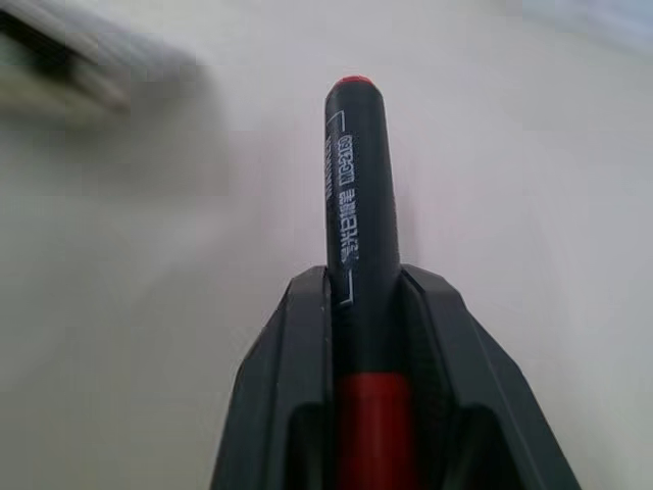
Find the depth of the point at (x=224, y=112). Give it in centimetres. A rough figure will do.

17

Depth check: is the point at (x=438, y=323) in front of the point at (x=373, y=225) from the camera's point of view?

yes

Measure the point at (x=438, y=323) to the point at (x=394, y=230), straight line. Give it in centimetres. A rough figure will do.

3

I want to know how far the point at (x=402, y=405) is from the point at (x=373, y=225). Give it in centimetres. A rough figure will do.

4

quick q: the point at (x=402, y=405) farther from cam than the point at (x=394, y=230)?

no

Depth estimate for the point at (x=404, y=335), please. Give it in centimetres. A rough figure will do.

8

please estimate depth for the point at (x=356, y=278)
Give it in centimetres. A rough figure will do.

8

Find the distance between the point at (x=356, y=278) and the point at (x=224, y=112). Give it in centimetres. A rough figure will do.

11

